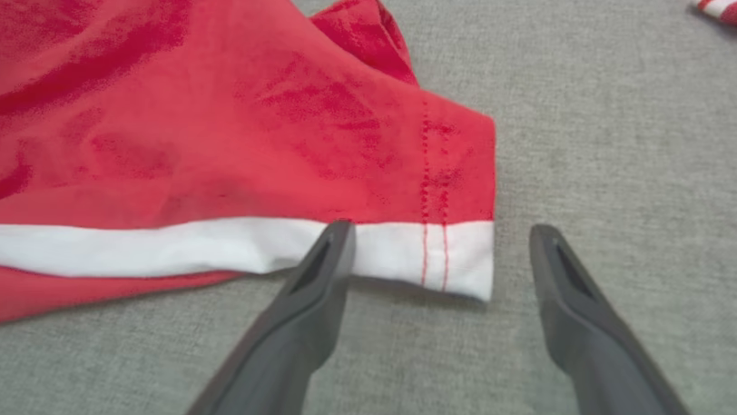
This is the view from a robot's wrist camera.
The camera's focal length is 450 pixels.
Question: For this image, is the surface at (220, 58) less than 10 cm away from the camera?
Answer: no

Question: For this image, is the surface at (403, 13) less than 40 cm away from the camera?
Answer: yes

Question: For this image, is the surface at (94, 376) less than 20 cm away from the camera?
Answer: yes

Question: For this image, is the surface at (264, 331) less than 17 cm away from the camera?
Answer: yes

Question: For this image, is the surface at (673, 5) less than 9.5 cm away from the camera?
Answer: no

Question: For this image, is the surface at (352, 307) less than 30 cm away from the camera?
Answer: yes

